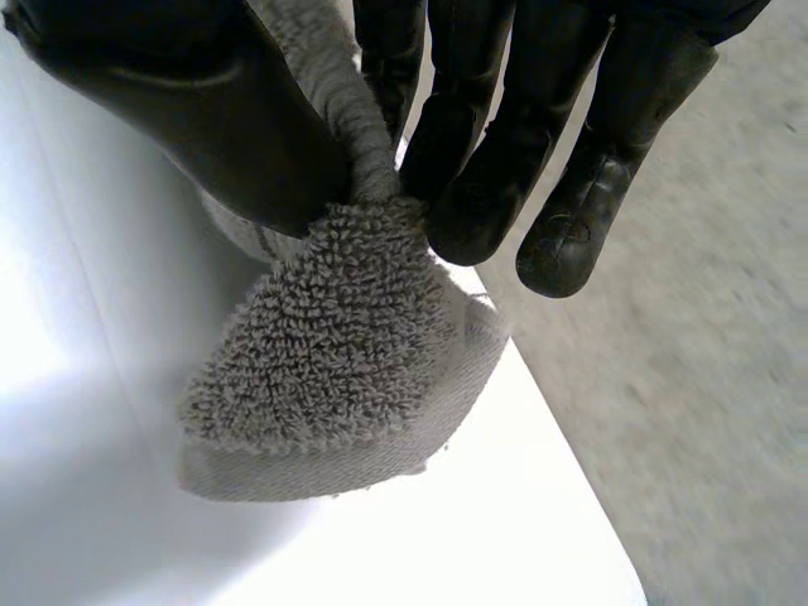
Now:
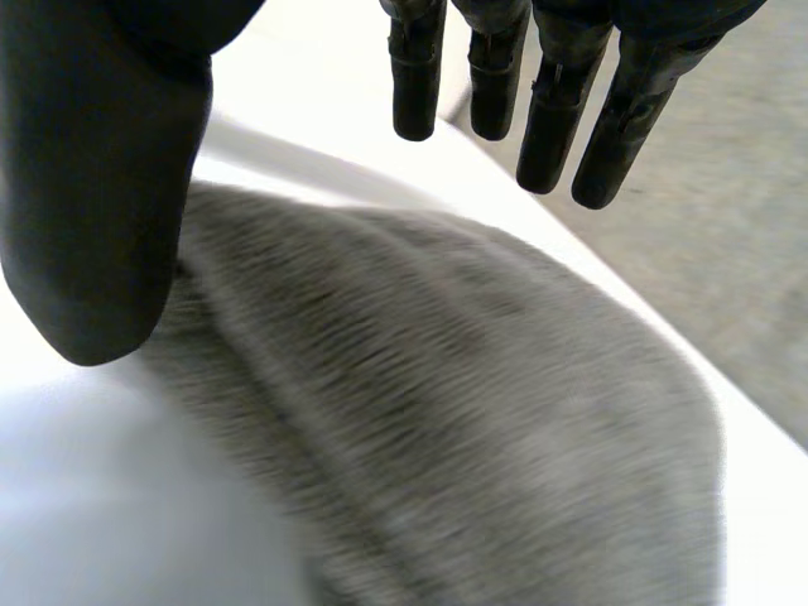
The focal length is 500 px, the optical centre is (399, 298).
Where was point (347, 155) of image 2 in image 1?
out of view
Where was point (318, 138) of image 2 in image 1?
out of view
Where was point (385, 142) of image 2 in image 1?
out of view
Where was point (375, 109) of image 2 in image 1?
out of view
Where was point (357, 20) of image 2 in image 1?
out of view
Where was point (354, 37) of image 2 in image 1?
out of view
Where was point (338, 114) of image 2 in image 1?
out of view
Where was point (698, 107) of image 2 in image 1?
out of view
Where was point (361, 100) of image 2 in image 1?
out of view
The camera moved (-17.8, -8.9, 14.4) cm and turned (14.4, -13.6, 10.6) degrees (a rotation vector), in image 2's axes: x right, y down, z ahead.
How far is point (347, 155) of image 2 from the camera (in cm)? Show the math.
Same point in image 1: out of view, so can't triangulate
Depth ≈ 57.9 cm
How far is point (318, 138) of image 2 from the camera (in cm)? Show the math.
Same point in image 1: out of view, so can't triangulate
Depth ≈ 58.4 cm
